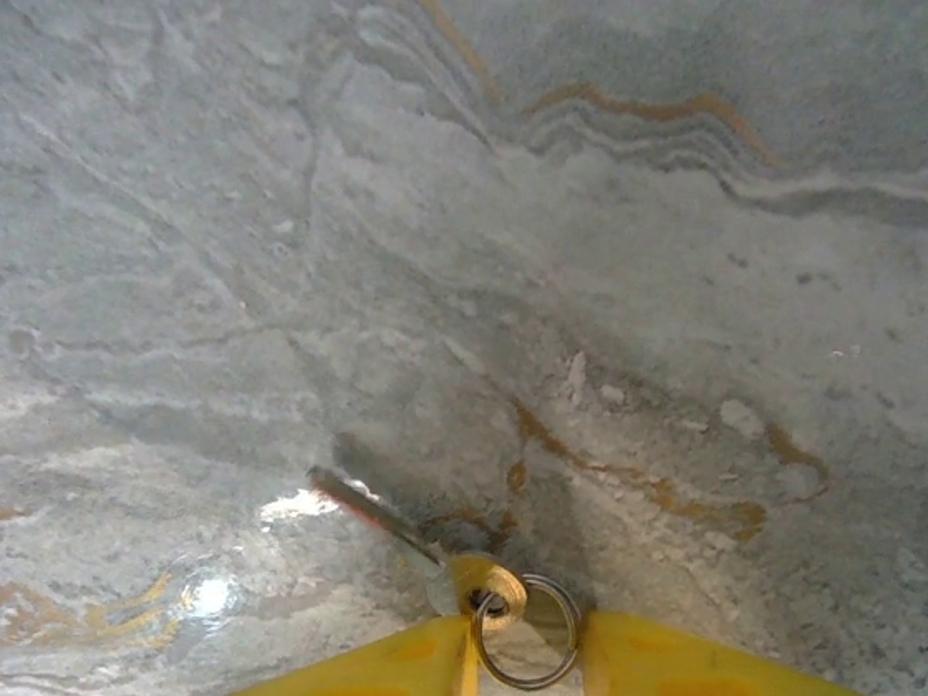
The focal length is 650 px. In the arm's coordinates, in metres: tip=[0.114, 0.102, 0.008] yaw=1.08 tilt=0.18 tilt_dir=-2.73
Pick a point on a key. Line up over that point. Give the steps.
Key: pixel (459, 580)
Spot straight below the gripper: (533, 641)
Error right in the image ≈ -0.009 m
Error up in the image ≈ 0.011 m
Image right, in the arm's axes = (cos(yaw), sin(yaw)) = (cos(1.08), sin(1.08)) = (0.471, 0.882)
Image up, in the arm's axes = (-sin(yaw), cos(yaw)) = (-0.882, 0.471)
Move = error right × image right + error up × image up = -0.009 × (0.471, 0.882) + 0.011 × (-0.882, 0.471) = (-0.014, -0.003) m
New position = tip + move = (0.114, 0.102) + (-0.014, -0.003) = (0.100, 0.099) m
Distance to move = √((-0.014)² + (-0.003)²) = 0.014 m
Already lined up (within 0.02 m)? 0.014 < 0.02, so yes
